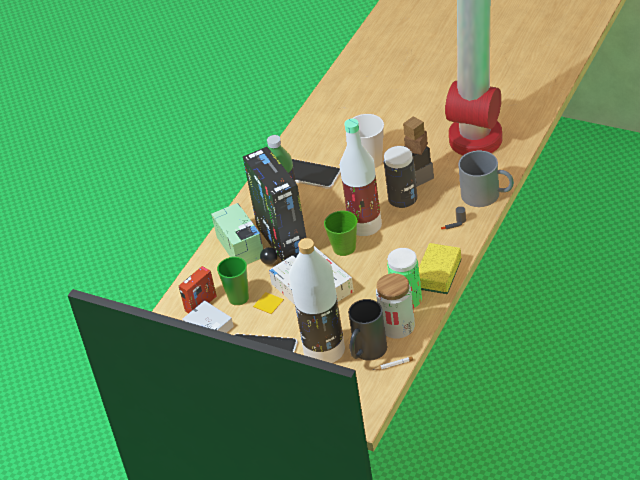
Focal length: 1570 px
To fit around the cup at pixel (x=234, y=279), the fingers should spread 0.05 metres.
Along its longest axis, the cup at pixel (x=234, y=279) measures 0.11 metres.
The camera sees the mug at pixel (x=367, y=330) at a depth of 3.21 metres.
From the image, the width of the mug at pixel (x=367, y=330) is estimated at 0.07 metres.
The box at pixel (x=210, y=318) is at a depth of 3.37 metres.
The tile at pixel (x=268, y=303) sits 3.42 metres from the camera.
